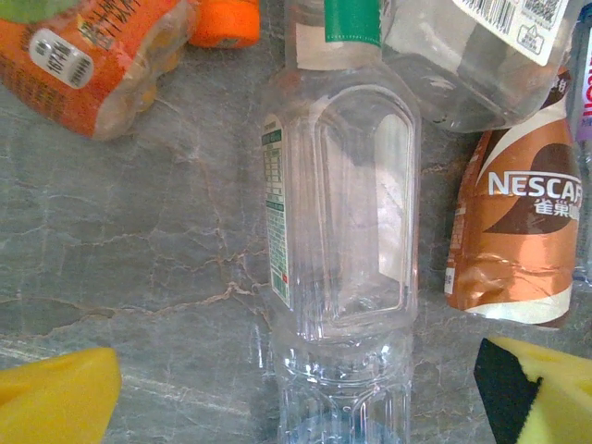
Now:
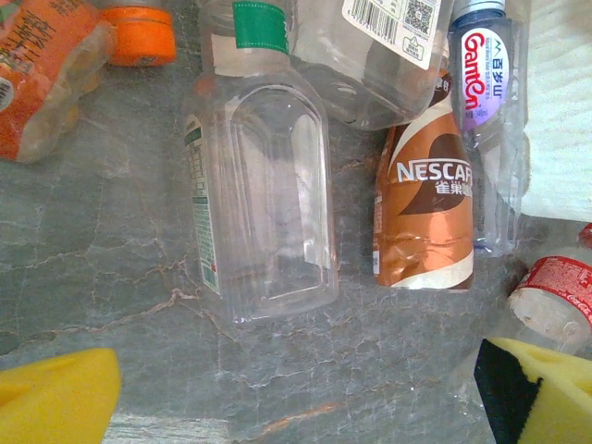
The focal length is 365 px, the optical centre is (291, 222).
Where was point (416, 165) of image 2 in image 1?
[513, 177]
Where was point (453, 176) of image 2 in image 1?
[559, 194]
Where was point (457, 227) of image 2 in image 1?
[556, 254]
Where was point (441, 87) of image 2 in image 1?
[556, 87]
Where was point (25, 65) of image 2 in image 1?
[106, 40]
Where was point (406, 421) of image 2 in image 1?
out of view
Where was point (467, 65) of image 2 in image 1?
[591, 62]
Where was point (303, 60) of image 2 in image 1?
[396, 50]
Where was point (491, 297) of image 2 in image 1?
[579, 334]
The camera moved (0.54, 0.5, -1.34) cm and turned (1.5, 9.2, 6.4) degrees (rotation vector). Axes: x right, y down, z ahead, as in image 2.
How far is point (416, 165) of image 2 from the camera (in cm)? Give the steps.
In image 1: (513, 177)
Lens distortion: small
With the camera's turn undone = (513, 177) rotated by (-1.5, -9.2, -6.4) degrees = (434, 170)
Disparity in x = 434 - 416 = 18 px
Pixels from centre = 434 - 291 = 143 px
Depth = (focal length * move right - pixels from centre * move ahead) / disparity = (365 * 0.54 - 143 * (-1.34)) / 18 = (197.1 - (-191.62)) / 18 = 388.72 / 18 = 21.6 cm
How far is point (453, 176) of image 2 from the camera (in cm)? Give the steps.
In image 1: (559, 194)
Lens distortion: small
With the camera's turn undone = (559, 194) rotated by (-1.5, -9.2, -6.4) degrees = (474, 182)
Disparity in x = 474 - 453 = 21 px
Pixels from centre = 474 - 291 = 183 px
Depth = (focal length * move right - pixels from centre * move ahead) / disparity = (365 * 0.54 - 183 * (-1.34)) / 21 = (197.1 - (-245.22)) / 21 = 442.32 / 21 = 21.1 cm
